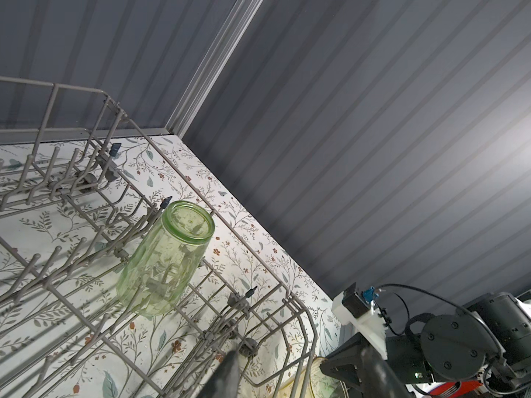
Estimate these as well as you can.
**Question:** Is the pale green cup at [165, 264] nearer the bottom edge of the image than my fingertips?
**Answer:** No.

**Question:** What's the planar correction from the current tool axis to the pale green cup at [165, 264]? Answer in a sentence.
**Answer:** You'd move 15.8 cm left and 8.5 cm down.

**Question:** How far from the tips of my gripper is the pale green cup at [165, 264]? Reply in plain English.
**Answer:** Distance from the fingertips to the pale green cup at [165, 264]: 25.0 cm.

